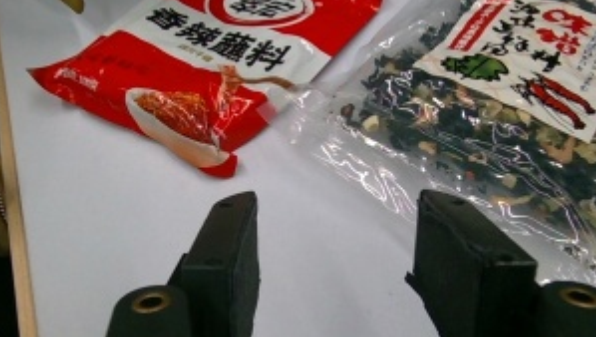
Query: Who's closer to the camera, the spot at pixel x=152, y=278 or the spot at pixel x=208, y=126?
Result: the spot at pixel x=152, y=278
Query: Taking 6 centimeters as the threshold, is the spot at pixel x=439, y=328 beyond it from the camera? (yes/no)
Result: yes
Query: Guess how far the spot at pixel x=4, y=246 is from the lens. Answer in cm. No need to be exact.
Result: about 25 centimeters
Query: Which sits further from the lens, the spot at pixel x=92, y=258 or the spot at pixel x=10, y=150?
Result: the spot at pixel x=10, y=150
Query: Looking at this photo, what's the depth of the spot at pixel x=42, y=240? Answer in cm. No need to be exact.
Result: about 22 centimeters
